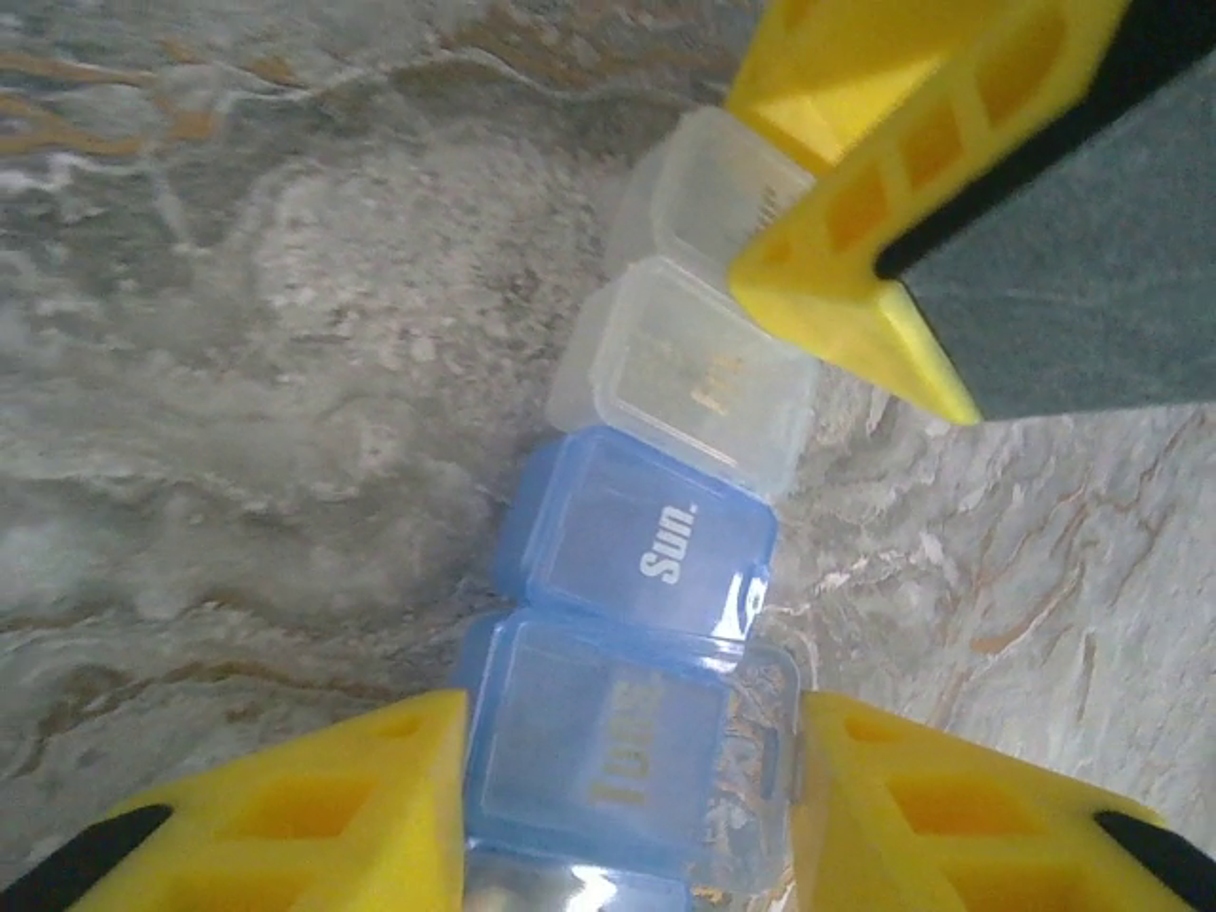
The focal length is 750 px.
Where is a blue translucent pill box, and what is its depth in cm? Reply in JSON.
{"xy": [618, 532], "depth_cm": 10.9}
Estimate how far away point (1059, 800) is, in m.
0.064
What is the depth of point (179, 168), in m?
0.104
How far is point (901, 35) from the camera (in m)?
0.117
